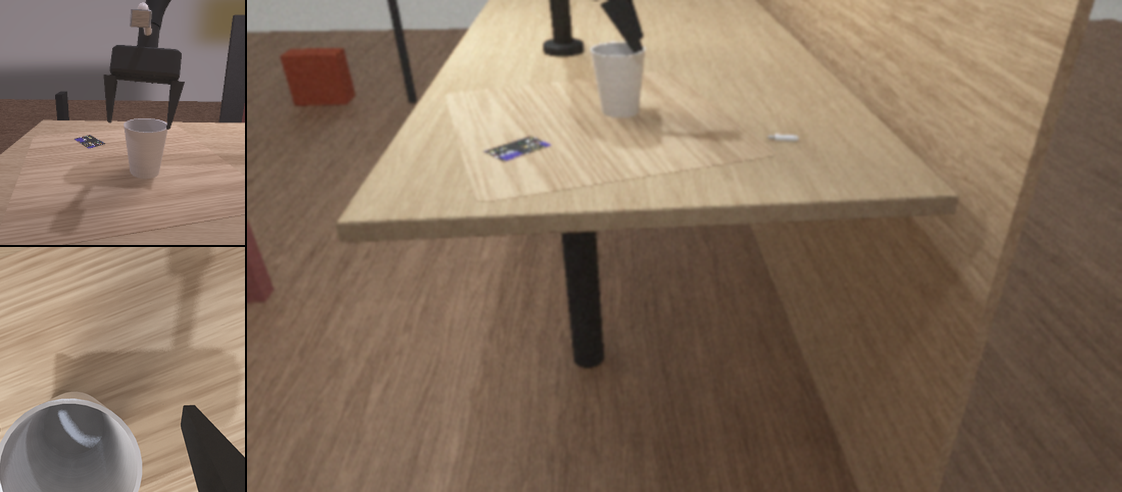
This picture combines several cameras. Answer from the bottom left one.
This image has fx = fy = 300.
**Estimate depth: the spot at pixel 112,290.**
~27.6 centimetres

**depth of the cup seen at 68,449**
~28.0 centimetres

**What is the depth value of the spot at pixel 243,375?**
~30.1 centimetres

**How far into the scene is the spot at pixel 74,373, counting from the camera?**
~27.9 centimetres

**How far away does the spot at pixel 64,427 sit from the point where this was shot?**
~27.8 centimetres

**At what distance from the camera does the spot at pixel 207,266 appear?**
~28.6 centimetres

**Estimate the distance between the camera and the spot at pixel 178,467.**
~30.1 centimetres

